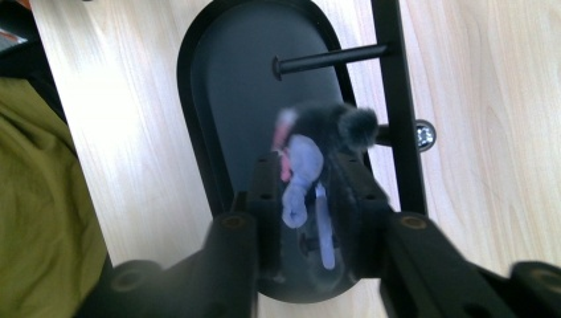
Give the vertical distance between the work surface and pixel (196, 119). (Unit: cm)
0.0 cm
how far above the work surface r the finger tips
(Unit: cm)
17.8 cm
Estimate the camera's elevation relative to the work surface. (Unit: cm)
28.9 cm
